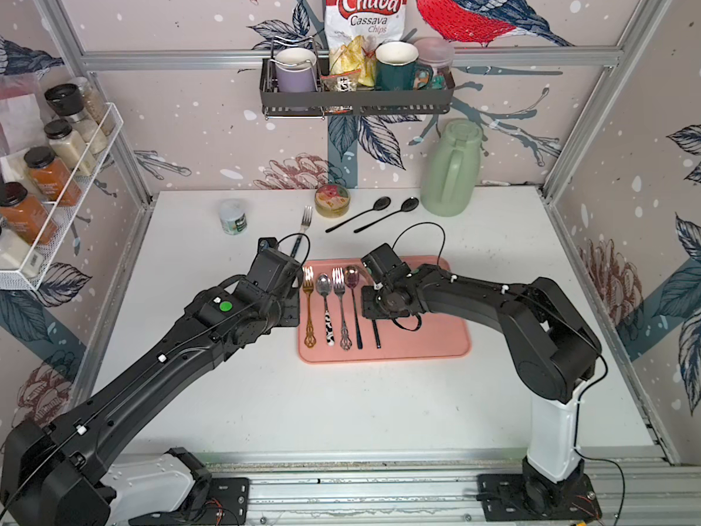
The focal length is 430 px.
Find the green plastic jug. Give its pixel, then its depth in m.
(449, 179), 1.022 m
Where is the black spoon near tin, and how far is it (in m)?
(383, 202), 1.203 m
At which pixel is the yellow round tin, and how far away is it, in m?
(332, 201), 1.170 m
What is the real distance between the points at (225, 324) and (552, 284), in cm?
42.0
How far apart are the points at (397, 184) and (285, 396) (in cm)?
68.6
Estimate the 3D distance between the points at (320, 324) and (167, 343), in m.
0.508
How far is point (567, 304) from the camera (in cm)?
54.7
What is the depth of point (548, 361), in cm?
51.0
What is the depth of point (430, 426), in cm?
82.9
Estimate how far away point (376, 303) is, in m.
0.870
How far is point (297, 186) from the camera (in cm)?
126.7
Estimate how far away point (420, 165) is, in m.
1.231
